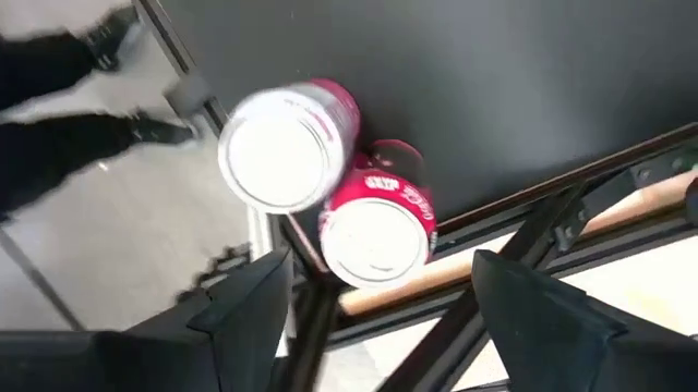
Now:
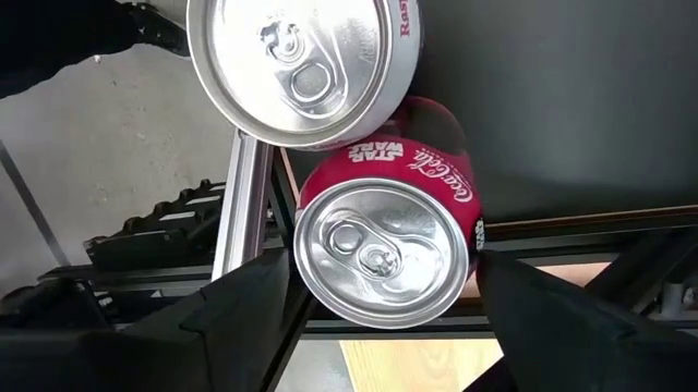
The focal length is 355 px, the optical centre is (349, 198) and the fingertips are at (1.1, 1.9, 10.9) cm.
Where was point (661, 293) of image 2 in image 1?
[554, 236]
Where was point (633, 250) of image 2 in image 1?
[534, 214]
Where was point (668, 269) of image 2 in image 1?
[554, 218]
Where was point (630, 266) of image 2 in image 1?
[530, 227]
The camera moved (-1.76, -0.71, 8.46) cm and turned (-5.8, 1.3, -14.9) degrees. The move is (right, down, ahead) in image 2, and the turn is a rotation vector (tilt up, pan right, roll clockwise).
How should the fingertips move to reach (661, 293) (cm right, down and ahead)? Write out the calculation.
Same point in image 1: (554, 236)
Lens distortion: small
Without the rotation = (554, 236) rotated by (5.8, -1.3, 14.9) degrees = (529, 249)
Parallax in x = 529 - 661 = -132 px
Pixels from centre = 529 - 349 = 180 px
Depth = (focal length * move right - pixels from centre * move ahead) / parallax = (355 * (-1.76) - 180 * 8.46) / (-132) = (-624.8 - 1522.8) / (-132) = -2147.6 / (-132) = 16.3 cm
Right of the camera: about 14.5 cm
Down from the camera: about 4.4 cm
Offset = (right, down, depth) - fingertips = (14.5, 4.4, 16.3) - (1.1, 1.9, 10.9) = (13.4, 2.5, 5.4) cm
Between the fingers? no
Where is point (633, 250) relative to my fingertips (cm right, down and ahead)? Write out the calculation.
Same point in image 1: (534, 214)
Lens distortion: small
Without the rotation = (534, 214) rotated by (5.8, -1.3, 14.9) degrees = (517, 224)
Parallax in x = 517 - 633 = -116 px
Pixels from centre = 517 - 349 = 168 px
Depth = (focal length * move right - pixels from centre * move ahead) / parallax = (355 * (-1.76) - 168 * 8.46) / (-116) = (-624.8 - 1421.28) / (-116) = -2046.08 / (-116) = 17.6 cm
Right of the camera: about 14.2 cm
Down from the camera: about 2.7 cm
Offset = (right, down, depth) - fingertips = (14.2, 2.7, 17.6) - (1.1, 1.9, 10.9) = (13.1, 0.8, 6.7) cm
Between the fingers? no
